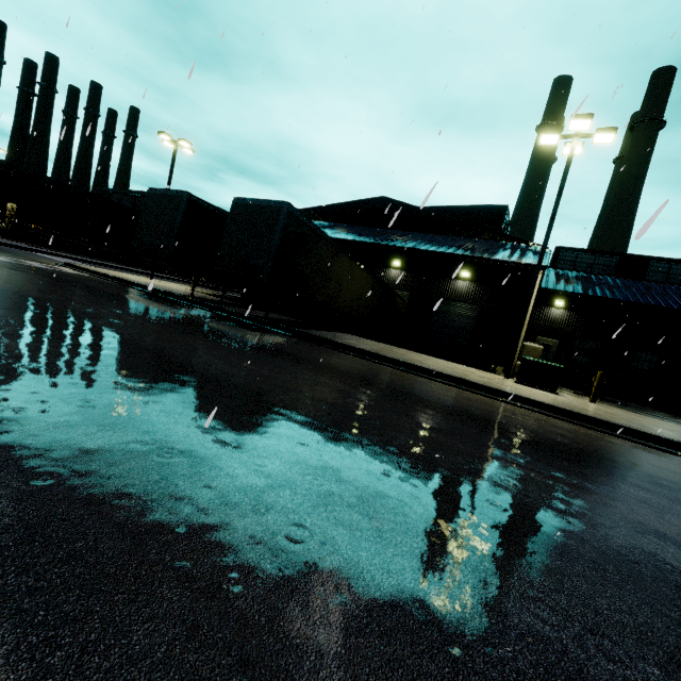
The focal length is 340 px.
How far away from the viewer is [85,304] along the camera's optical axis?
9.05m

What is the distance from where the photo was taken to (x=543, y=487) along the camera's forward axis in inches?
158

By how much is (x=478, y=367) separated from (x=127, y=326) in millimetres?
21043

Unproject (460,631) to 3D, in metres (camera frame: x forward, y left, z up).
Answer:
(1.78, -0.63, -1.52)

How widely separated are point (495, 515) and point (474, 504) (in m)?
0.19

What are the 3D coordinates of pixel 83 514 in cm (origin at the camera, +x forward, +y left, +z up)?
(196, 148, -100)

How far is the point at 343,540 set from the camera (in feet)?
7.44

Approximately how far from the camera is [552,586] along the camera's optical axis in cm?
230

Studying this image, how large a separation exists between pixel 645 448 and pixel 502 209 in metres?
19.4

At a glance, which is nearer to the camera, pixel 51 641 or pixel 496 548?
pixel 51 641

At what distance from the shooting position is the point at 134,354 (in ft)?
17.9

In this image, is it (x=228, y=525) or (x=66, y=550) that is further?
(x=228, y=525)

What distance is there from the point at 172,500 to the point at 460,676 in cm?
186

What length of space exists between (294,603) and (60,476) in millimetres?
1738

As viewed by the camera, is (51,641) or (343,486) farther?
(343,486)

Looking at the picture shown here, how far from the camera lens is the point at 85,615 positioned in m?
1.42

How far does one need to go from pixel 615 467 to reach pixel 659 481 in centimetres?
59

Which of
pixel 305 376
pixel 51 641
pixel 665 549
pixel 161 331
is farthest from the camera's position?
pixel 161 331

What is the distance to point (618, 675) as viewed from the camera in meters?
1.75

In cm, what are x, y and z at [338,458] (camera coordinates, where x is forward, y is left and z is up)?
(349, 2, -120)

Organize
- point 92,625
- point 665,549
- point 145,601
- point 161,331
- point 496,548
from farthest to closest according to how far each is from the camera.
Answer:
1. point 161,331
2. point 665,549
3. point 496,548
4. point 145,601
5. point 92,625

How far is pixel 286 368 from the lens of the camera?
23.4 feet

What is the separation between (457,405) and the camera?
752cm
